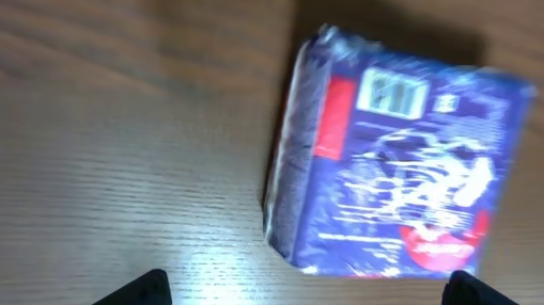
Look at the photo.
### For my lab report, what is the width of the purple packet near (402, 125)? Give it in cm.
Probably around 13.7 cm.

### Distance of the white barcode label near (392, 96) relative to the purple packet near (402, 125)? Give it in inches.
It's about 0.6 in.

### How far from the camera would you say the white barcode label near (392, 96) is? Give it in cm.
The camera is 17.5 cm from the white barcode label near (392, 96).

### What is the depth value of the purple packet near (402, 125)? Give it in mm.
Roughly 180 mm.

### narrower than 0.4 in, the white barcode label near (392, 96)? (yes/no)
no

